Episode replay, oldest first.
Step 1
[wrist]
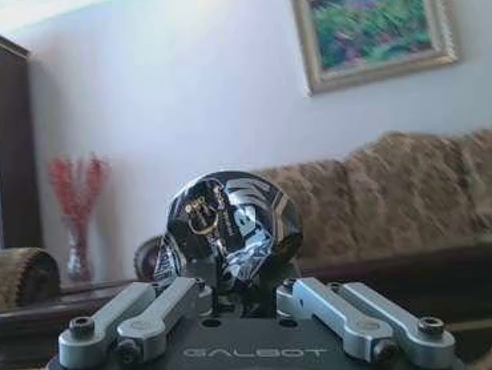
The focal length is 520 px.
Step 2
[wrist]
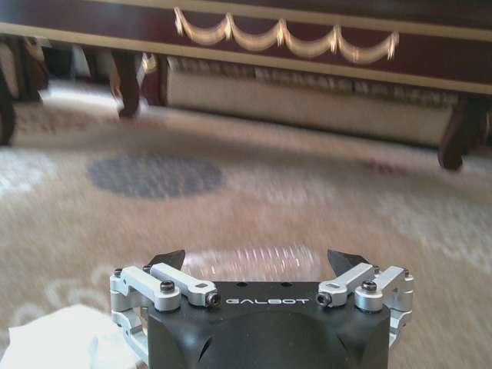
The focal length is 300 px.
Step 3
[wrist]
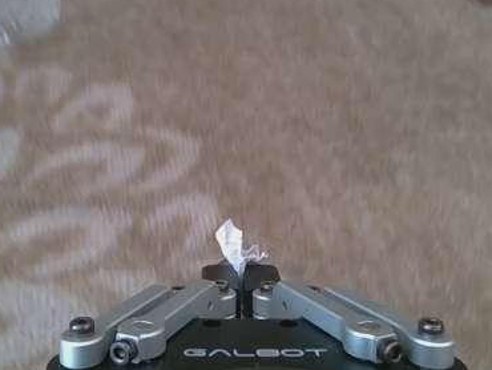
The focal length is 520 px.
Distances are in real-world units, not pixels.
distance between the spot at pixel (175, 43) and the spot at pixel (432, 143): 0.2 m
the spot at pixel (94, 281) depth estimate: 0.2 m
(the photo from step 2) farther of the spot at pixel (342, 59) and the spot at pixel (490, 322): The spot at pixel (342, 59)
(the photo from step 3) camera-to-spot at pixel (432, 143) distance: 0.3 m
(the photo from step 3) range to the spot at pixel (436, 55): 0.4 m
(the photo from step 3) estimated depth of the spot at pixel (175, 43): 0.4 m
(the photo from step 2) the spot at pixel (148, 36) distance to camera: 0.7 m
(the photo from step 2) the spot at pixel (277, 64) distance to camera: 0.7 m
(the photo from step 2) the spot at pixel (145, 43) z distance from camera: 0.7 m
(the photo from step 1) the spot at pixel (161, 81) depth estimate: 3.2 m
